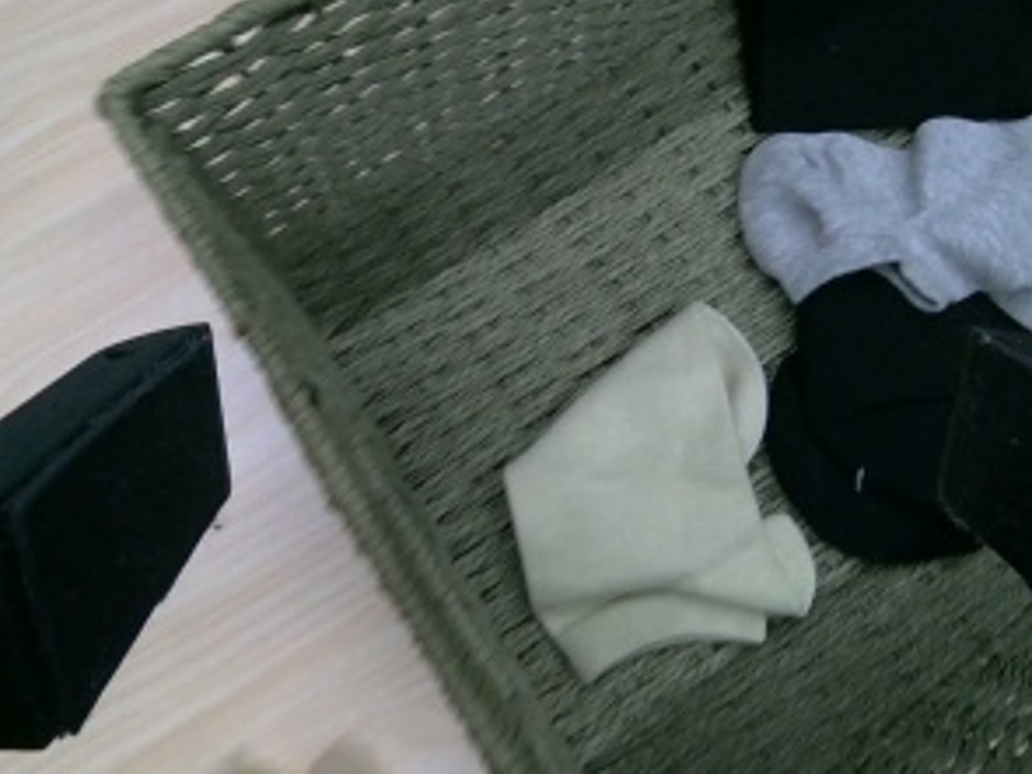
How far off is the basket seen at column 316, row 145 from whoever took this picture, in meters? 0.235 meters
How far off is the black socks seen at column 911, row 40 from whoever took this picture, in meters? 0.299 meters
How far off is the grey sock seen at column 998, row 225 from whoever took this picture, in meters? 0.262 meters
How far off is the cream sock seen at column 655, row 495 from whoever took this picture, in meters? 0.249 meters
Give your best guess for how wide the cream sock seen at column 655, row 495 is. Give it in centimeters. 7.7 centimeters
